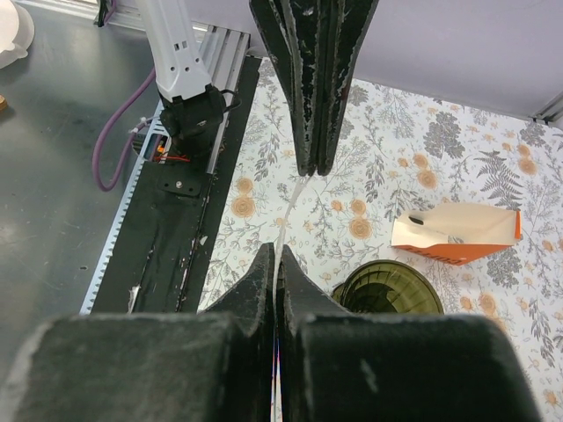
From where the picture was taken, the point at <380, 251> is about 58.0 cm away.
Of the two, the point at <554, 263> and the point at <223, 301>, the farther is the point at <554, 263>.
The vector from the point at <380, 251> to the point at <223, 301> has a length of 52.8 cm.
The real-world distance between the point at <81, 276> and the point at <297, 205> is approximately 34.8 cm.
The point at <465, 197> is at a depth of 65.3 cm.
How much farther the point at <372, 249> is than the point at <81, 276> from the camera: 8.8 cm.
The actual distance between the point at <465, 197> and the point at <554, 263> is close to 19.2 cm.
